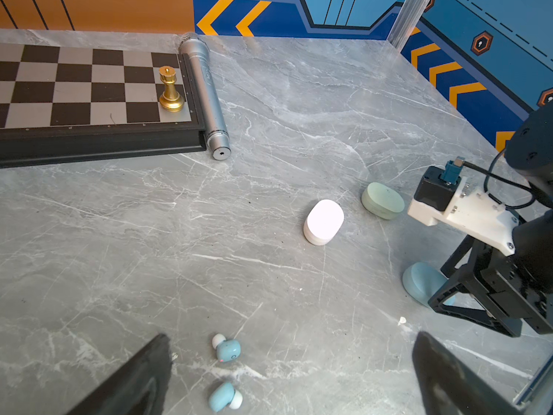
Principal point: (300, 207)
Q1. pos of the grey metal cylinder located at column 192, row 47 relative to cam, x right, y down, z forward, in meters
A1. (-0.159, -0.234, 0.394)

